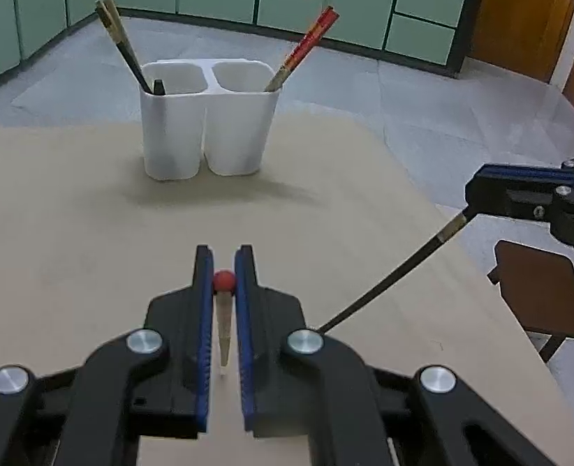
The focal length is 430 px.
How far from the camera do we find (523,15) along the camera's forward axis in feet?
7.783

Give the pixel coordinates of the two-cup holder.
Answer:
(210, 132)

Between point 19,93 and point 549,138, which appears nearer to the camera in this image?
point 19,93

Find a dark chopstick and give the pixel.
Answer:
[388, 278]

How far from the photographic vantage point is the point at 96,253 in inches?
15.68

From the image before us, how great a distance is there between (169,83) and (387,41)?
2.053 m

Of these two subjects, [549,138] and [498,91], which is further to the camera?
[498,91]

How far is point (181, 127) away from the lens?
436mm

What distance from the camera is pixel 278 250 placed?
0.447 meters

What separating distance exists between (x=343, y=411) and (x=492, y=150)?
1.940m

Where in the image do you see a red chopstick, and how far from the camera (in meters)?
[304,48], 0.420 meters

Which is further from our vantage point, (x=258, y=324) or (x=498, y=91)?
(x=498, y=91)

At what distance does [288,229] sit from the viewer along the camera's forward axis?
473 millimetres

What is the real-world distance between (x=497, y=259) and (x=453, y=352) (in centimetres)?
64.2

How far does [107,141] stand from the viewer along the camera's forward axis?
523 mm

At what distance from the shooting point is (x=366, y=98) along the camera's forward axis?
1.882 meters

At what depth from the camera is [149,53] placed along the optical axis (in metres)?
1.900

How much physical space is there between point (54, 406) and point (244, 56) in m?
2.144

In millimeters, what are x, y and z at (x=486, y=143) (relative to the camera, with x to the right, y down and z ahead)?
(921, -367, 1784)

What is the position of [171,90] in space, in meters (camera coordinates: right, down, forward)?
(-0.130, -0.161, 0.454)
